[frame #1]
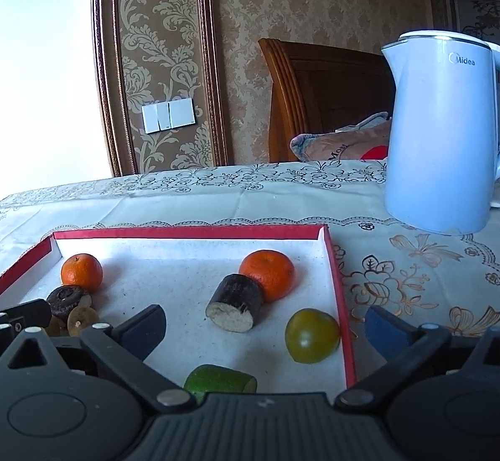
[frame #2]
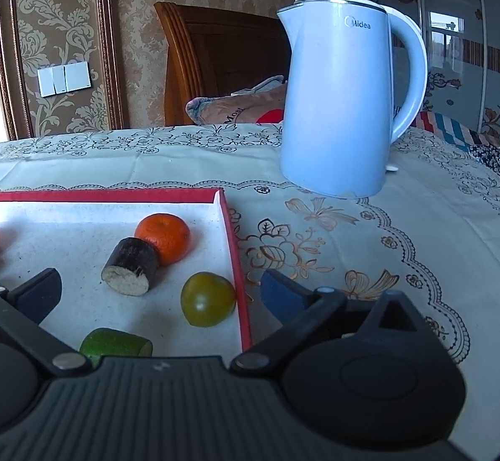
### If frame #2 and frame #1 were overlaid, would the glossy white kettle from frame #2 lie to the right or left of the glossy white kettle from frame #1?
left

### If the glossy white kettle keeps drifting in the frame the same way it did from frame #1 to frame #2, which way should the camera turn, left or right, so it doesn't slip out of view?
left

